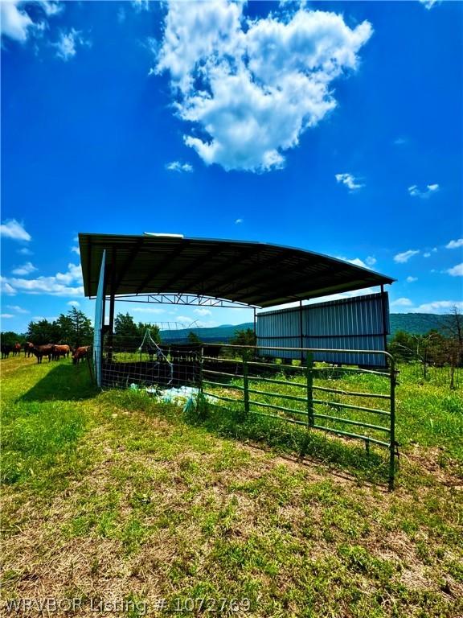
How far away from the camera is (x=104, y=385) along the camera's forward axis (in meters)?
8.14

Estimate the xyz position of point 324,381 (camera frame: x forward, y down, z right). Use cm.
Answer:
(888, 221, 283)

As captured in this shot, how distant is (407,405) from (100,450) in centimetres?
553

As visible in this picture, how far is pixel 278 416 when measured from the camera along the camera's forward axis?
4766 millimetres

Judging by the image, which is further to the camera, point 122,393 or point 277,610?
point 122,393

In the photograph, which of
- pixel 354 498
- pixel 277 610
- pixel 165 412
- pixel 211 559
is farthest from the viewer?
pixel 165 412

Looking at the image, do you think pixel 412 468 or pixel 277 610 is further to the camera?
pixel 412 468

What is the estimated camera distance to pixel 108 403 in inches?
250

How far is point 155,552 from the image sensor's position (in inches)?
86.7

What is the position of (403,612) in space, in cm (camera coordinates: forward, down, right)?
(174, 181, 103)

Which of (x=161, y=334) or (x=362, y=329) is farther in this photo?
(x=161, y=334)

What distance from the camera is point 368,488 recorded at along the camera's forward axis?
2990 millimetres

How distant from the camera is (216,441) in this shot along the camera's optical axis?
417cm

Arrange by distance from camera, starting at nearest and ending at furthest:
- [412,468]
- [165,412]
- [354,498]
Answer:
[354,498] < [412,468] < [165,412]

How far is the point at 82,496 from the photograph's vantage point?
295 centimetres

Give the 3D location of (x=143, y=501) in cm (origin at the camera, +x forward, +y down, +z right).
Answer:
(283, 187, -85)

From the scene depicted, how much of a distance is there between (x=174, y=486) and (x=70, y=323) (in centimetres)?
2642

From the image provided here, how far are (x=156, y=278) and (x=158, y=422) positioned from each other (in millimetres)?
9936

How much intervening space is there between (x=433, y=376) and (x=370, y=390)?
385 cm

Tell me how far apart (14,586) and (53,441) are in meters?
2.42

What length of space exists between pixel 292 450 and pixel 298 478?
705 millimetres

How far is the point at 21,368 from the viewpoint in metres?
13.6

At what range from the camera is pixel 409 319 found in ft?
170
